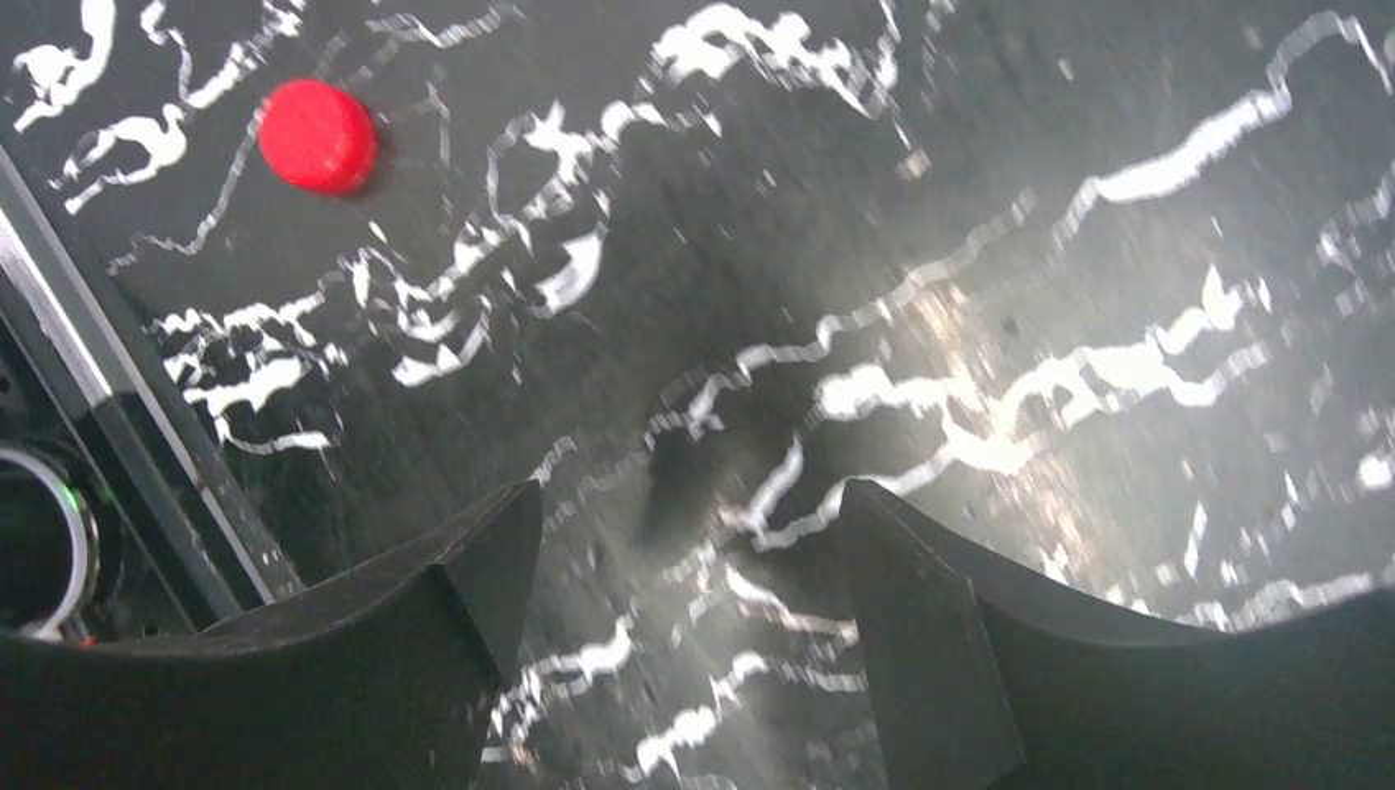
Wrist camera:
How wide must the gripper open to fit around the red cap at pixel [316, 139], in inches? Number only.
1.4
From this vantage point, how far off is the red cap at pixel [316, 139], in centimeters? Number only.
21.2
